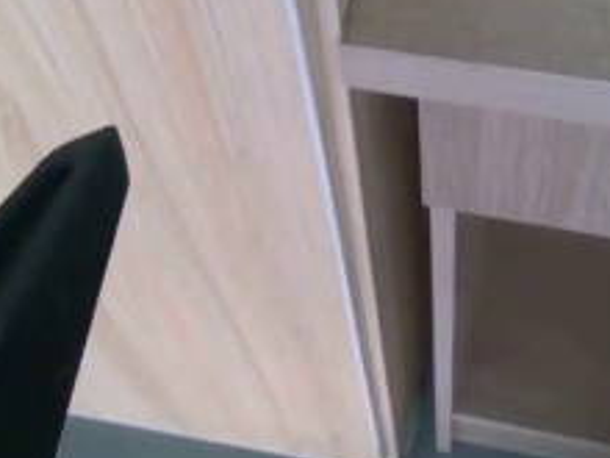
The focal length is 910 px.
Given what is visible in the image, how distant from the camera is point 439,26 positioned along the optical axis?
342mm

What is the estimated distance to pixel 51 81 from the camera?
0.39 metres

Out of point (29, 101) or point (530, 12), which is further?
point (29, 101)

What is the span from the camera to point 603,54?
329 millimetres

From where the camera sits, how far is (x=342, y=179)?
423 mm

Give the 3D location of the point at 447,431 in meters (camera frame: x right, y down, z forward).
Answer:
(0.137, 0.192, 0.864)

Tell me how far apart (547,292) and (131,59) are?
1.973 ft

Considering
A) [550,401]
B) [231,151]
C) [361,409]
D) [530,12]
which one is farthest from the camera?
[550,401]

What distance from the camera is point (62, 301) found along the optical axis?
10.7 cm

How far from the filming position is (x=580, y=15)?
338mm

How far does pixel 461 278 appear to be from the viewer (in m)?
0.61

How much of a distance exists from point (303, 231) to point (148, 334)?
0.748 ft

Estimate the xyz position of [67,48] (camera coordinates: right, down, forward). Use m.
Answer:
(-0.092, -0.070, 0.364)

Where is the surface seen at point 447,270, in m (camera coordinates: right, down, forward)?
(0.088, 0.026, 0.555)

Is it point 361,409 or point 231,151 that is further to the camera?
point 361,409

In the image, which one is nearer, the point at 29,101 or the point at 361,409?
the point at 29,101

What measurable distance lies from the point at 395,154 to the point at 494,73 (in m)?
0.13

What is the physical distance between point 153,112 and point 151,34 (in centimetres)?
5.3

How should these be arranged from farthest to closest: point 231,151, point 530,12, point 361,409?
point 361,409, point 231,151, point 530,12

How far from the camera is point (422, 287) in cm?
66.9

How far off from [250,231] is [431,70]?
0.16 metres

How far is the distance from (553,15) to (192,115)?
153 mm

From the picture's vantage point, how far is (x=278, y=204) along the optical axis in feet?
1.45
